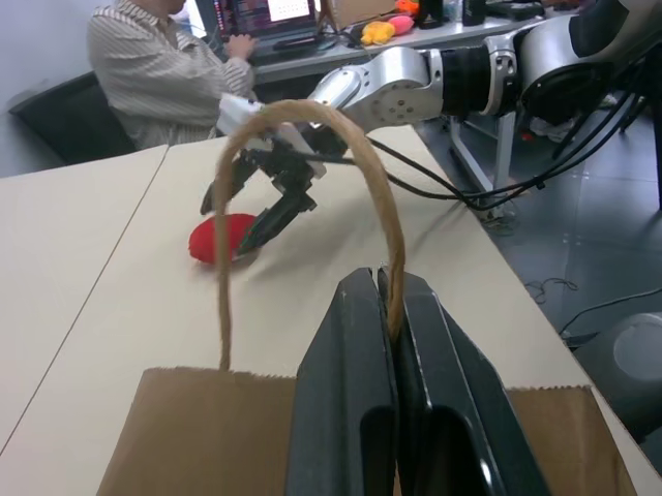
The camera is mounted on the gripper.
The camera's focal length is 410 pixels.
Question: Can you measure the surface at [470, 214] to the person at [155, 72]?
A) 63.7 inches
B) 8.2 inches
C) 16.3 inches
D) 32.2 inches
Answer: D) 32.2 inches

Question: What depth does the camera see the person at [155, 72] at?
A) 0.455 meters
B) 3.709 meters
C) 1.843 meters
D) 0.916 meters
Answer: D) 0.916 meters

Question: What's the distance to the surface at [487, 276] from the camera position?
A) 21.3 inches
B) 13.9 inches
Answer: B) 13.9 inches

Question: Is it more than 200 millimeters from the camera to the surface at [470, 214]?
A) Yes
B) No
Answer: A) Yes

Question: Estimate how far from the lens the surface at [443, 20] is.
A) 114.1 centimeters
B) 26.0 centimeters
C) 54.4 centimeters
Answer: A) 114.1 centimeters

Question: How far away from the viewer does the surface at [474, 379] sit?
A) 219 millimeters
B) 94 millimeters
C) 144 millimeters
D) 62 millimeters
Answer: D) 62 millimeters

